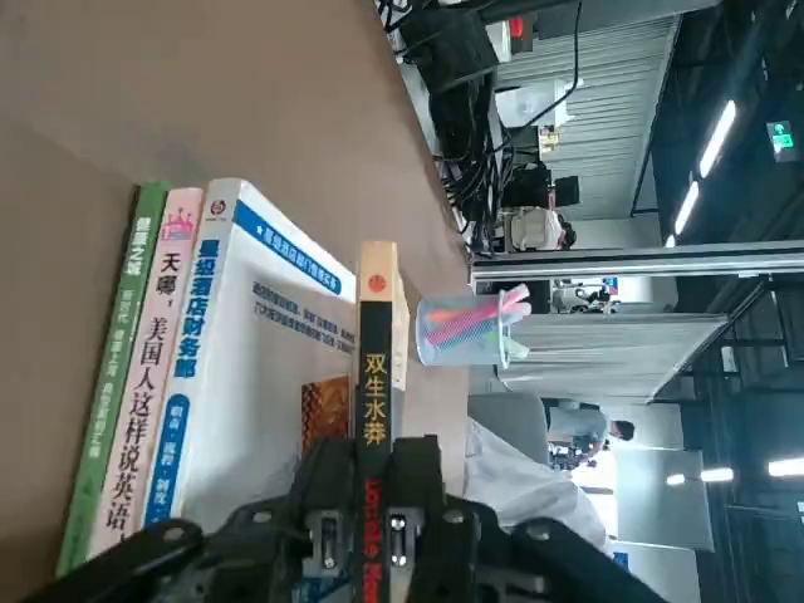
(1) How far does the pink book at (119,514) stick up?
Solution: 28 mm.
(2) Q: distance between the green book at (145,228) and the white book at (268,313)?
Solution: 56 mm.
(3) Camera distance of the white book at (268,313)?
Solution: 195 mm.
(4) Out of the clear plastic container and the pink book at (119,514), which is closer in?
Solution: The pink book.
